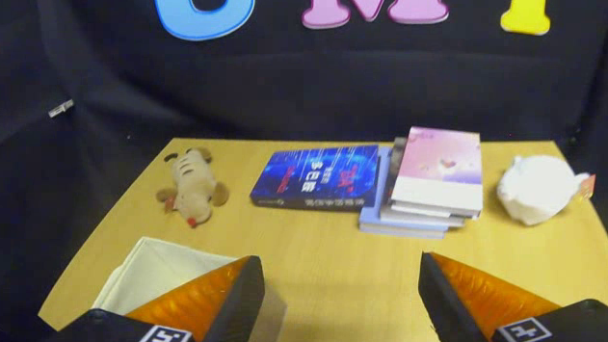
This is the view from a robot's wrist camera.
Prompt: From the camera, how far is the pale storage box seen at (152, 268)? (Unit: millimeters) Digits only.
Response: 434

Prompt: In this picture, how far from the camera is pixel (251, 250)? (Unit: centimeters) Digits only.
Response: 59.1

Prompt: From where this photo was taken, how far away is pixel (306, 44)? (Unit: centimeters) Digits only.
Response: 73.5

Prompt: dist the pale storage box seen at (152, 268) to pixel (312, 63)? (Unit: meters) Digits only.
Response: 0.651

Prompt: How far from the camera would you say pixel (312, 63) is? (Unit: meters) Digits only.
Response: 0.770

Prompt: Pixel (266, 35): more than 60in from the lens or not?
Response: No.

